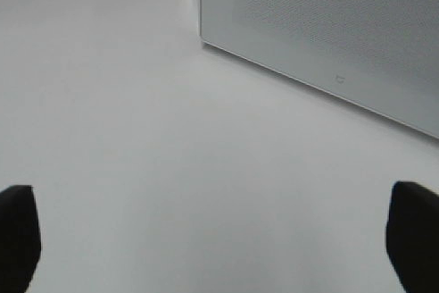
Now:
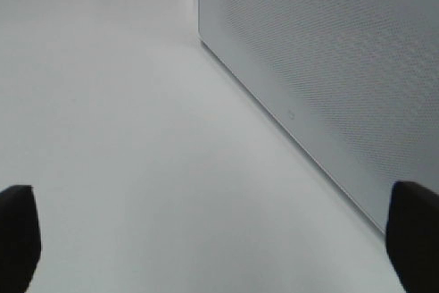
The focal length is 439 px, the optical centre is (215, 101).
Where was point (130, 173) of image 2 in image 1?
[131, 173]
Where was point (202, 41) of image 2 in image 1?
[206, 43]
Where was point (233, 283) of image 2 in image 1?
[234, 283]
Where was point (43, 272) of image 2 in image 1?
[45, 272]
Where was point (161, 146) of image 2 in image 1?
[161, 146]
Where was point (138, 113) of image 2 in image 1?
[139, 113]
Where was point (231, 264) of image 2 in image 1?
[232, 264]
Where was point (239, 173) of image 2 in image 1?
[240, 173]
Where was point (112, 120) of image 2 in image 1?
[113, 120]
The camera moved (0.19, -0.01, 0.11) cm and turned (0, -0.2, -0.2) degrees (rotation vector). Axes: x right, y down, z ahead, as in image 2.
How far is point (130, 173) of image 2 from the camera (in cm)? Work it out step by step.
In image 1: (131, 173)
Lens distortion: small
With the camera's turn undone = (131, 173) rotated by (0, 0.2, 0.2) degrees = (132, 173)
Parallax in x = 132 − 130 = 2 px, too small to triangulate
Depth by eye ≈ 41.7 cm
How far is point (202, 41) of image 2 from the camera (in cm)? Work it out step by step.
In image 1: (206, 43)
Lens distortion: small
With the camera's turn undone = (206, 43) rotated by (0, 0.2, 0.2) degrees = (208, 43)
Parallax in x = 208 − 202 = 6 px, too small to triangulate
Depth by eye ≈ 53.9 cm
